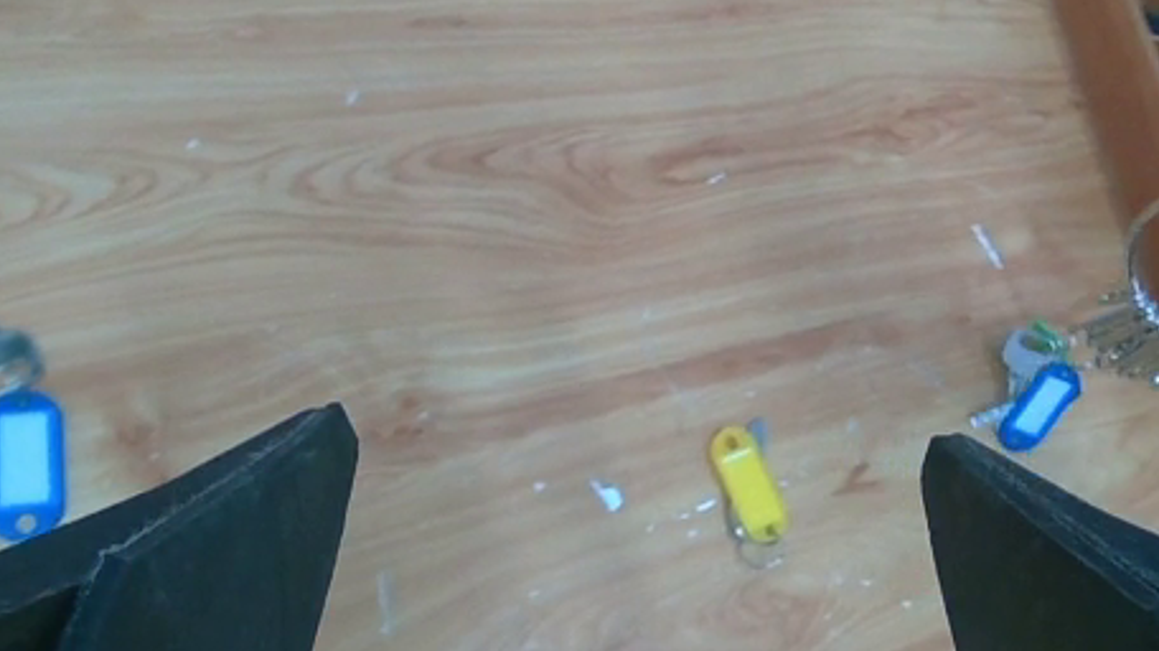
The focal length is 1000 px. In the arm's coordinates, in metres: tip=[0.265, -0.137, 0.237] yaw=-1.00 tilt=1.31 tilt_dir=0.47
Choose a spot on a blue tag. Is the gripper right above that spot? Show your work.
Blue tag: at (24, 438)
Spot straight below the gripper: (396, 618)
Gap right in the picture ≈ -0.126 m
Gap up in the picture ≈ 0.045 m
Picture right, in the arm's axes = (cos(yaw), sin(yaw)) = (cos(-1.00), sin(-1.00)) = (0.540, -0.841)
Picture up, in the arm's axes = (-sin(yaw), cos(yaw)) = (0.841, 0.540)
Move = gap right × picture right + gap up × picture up = -0.126 × (0.540, -0.841) + 0.045 × (0.841, 0.540) = (-0.030, 0.130) m
New position = tip + move = (0.265, -0.137) + (-0.030, 0.130) = (0.235, -0.007) m
Length of the move = √((-0.030)² + 0.130²) = 0.133 m
Lined up (within 0.02 m)? 0.133 ≥ 0.02, so no
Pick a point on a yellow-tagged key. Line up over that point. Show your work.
Yellow-tagged key: at (735, 456)
Spot straight below the gripper: (396, 618)
Gap right in the picture ≈ 0.130 m
Gap up in the picture ≈ 0.075 m
Picture right, in the arm's axes = (cos(yaw), sin(yaw)) = (cos(-1.00), sin(-1.00)) = (0.540, -0.841)
Picture up, in the arm's axes = (-sin(yaw), cos(yaw)) = (0.841, 0.540)
Move = gap right × picture right + gap up × picture up = 0.130 × (0.540, -0.841) + 0.075 × (0.841, 0.540) = (0.133, -0.069) m
New position = tip + move = (0.265, -0.137) + (0.133, -0.069) = (0.398, -0.206) m
Length of the move = √(0.133² + (-0.069)²) = 0.150 m
Lined up before moving (within 0.02 m)? 0.150 ≥ 0.02, so no
